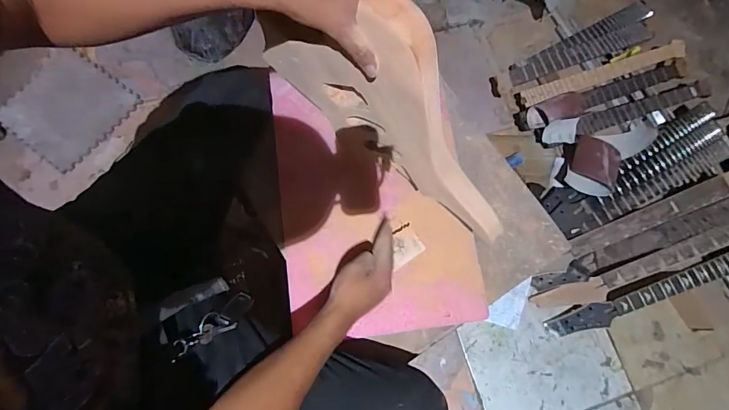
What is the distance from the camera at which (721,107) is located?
1343 mm

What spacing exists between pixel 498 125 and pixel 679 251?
0.594 meters

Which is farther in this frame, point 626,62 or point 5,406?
point 626,62

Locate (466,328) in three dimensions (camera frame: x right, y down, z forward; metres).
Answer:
(0.277, 0.333, 1.078)

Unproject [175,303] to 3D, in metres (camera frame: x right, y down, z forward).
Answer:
(-0.231, 0.120, 0.486)

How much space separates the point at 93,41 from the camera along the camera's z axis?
1.253ft

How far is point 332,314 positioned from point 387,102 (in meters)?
0.281

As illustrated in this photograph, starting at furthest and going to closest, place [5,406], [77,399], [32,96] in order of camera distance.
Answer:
[32,96], [77,399], [5,406]

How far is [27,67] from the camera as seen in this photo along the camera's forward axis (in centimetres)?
118.6

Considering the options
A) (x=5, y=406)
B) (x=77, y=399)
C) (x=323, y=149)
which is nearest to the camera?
(x=5, y=406)

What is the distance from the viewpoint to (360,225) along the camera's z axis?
0.714m

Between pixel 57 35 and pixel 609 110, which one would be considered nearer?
pixel 57 35

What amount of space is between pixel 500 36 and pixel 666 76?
0.500 metres

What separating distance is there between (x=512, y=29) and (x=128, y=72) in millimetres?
1239

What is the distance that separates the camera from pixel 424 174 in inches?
21.25

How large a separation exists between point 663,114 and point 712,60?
40.7 cm

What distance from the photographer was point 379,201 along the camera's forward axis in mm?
713

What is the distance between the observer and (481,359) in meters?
1.062

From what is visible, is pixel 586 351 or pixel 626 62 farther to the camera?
pixel 626 62

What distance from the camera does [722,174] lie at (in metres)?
1.119

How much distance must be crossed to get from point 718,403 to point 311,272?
3.792ft

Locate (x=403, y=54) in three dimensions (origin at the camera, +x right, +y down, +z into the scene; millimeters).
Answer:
(36, -138, 365)

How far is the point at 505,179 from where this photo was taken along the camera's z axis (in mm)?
749
